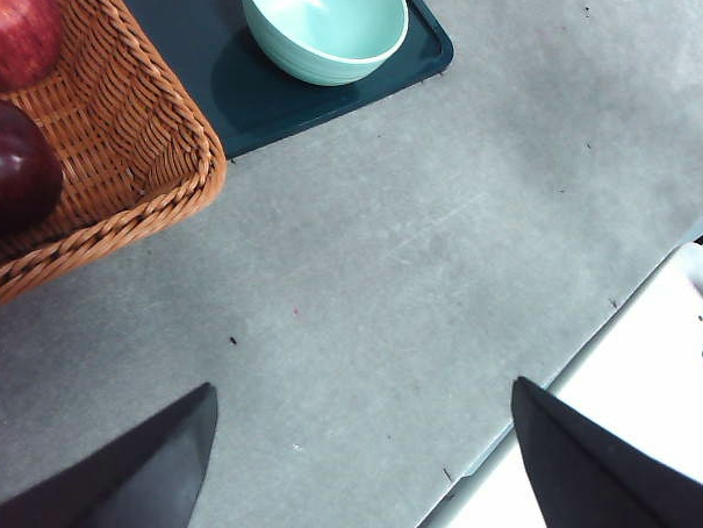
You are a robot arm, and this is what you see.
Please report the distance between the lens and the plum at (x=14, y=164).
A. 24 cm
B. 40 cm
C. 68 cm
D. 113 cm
A
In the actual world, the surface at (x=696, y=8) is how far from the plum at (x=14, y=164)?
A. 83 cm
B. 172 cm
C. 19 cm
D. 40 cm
A
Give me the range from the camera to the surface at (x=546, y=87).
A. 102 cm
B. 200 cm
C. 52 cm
C
